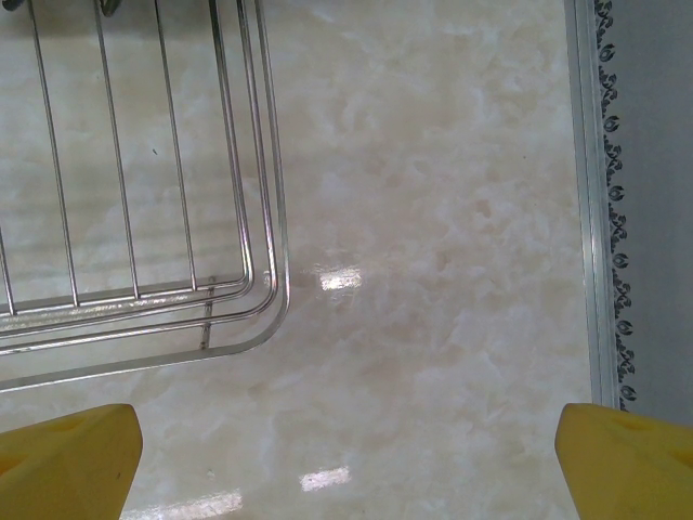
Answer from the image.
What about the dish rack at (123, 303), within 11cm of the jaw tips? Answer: no
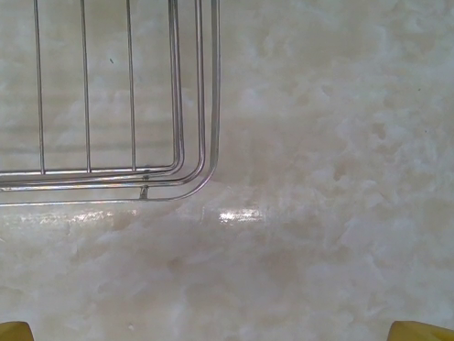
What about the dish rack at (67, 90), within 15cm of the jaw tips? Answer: no
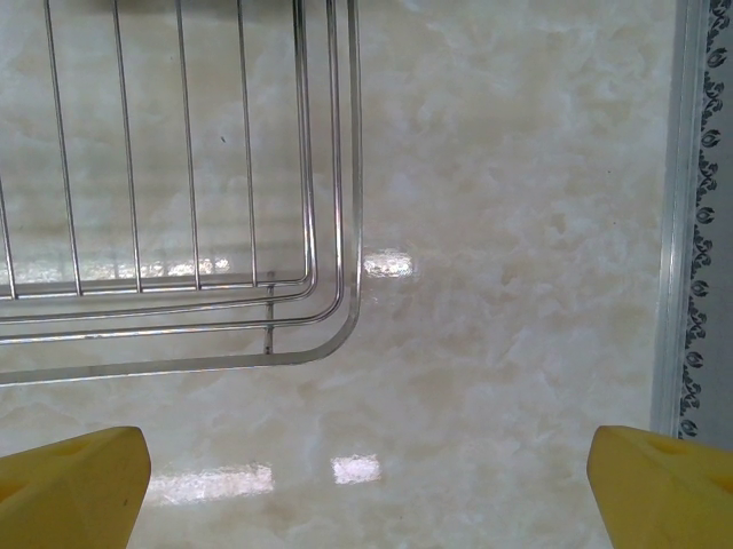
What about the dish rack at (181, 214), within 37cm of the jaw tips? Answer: yes
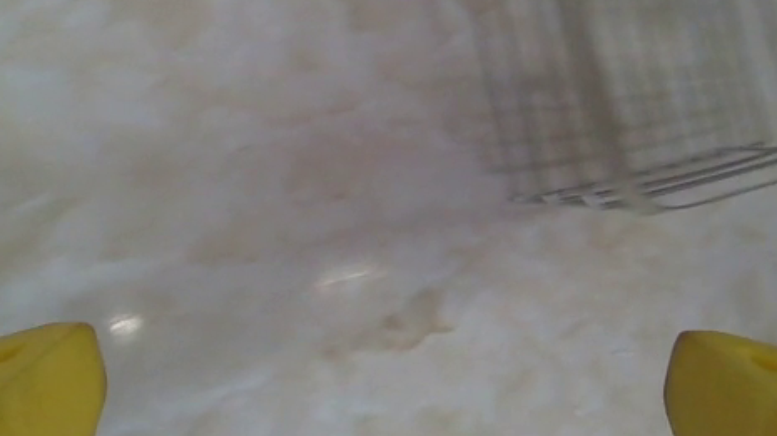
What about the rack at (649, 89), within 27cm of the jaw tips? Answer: no
